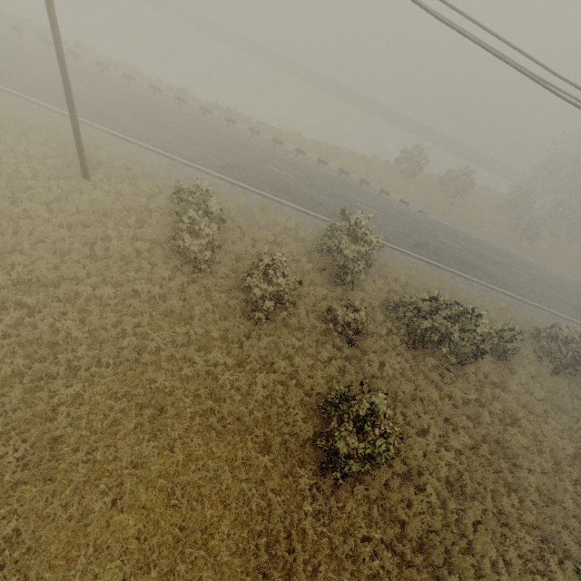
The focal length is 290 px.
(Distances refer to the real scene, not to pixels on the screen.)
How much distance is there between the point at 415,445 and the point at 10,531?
12.4m

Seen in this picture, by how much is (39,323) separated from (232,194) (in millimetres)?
11994

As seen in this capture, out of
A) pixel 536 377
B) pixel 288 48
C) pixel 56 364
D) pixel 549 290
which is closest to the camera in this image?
pixel 56 364

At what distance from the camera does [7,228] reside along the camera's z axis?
11445 mm

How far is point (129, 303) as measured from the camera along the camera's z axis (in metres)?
10.9

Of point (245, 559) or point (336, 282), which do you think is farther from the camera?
point (336, 282)

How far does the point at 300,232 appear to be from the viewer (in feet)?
56.3

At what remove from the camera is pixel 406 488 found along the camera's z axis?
10.2 m

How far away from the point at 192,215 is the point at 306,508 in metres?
11.5

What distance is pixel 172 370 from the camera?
10.3 metres

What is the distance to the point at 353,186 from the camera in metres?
24.7

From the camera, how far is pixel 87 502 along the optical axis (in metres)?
7.38

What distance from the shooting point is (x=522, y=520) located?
436 inches

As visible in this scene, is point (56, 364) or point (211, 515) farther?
point (56, 364)

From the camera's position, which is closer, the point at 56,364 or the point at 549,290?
the point at 56,364

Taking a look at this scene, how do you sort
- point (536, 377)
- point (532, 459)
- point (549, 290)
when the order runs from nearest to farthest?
point (532, 459), point (536, 377), point (549, 290)

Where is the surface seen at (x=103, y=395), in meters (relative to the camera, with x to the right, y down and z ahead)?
(-5.91, 3.30, 9.16)

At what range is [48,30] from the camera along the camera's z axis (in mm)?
23234
